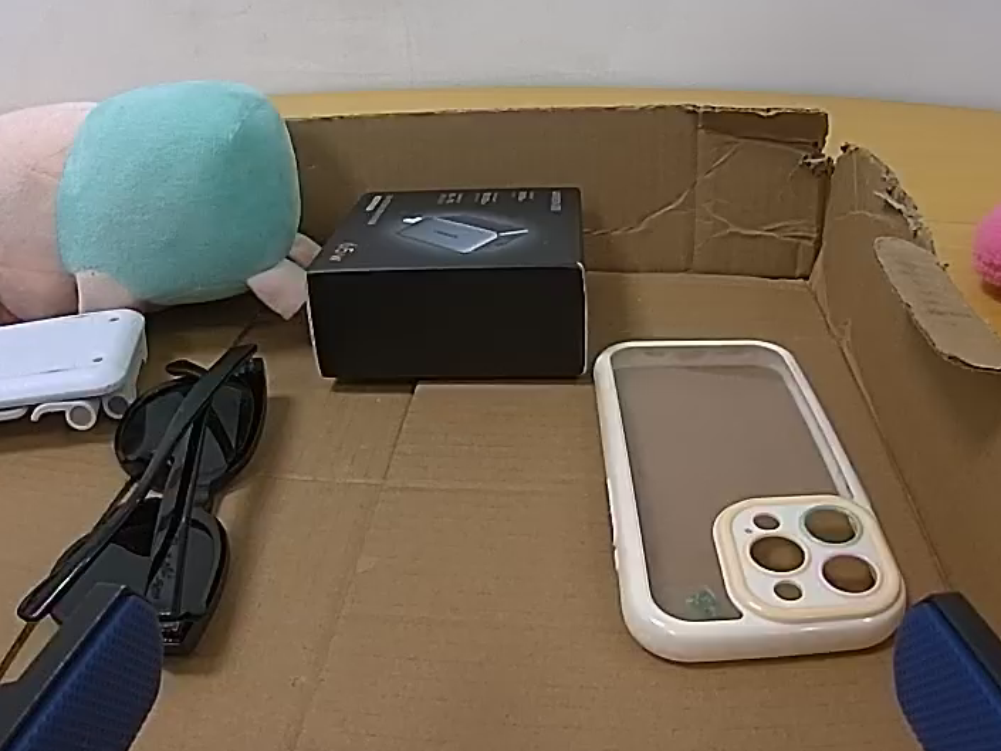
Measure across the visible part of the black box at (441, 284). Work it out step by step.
True span ~ 9.7 cm
Edges: (308, 287), (583, 282)
Apparent span = sqrt((583 - 308)**2 + (287 - 282)**2) = 275 px
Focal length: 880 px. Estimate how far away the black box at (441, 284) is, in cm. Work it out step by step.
Distance = focal length * true span / apparent span = 880 * 9.7 / 275 = 31.0 cm
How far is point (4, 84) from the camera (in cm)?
88.2
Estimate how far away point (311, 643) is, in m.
0.209
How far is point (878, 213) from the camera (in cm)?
31.4
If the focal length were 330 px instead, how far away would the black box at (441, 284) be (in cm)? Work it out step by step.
Distance = focal length * true span / apparent span = 330 * 9.7 / 275 = 11.6 cm
